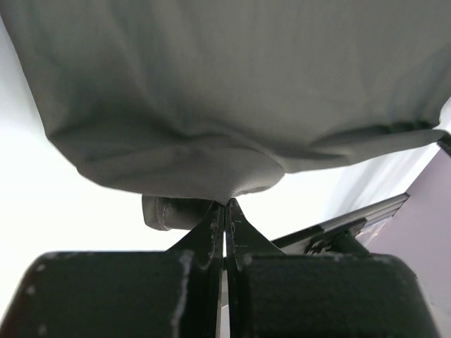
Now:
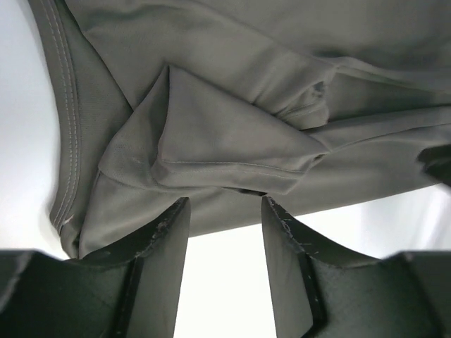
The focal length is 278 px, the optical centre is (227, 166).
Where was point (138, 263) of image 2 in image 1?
on the gripper
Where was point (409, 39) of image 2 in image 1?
out of view
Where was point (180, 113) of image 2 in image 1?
out of view
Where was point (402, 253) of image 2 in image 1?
on the gripper
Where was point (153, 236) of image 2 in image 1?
on the gripper
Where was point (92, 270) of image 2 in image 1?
on the gripper
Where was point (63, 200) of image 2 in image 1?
out of view
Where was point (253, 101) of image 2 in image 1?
out of view
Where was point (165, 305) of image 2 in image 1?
on the gripper
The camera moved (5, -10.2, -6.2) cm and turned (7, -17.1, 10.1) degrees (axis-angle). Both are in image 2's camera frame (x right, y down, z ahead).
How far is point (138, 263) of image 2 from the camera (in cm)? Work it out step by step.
Match in image 1: it moves with the camera, so can't triangulate
Estimated depth: about 6.7 cm
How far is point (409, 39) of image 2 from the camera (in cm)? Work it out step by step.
Match in image 1: out of view, so can't triangulate
Estimated depth: about 24.3 cm
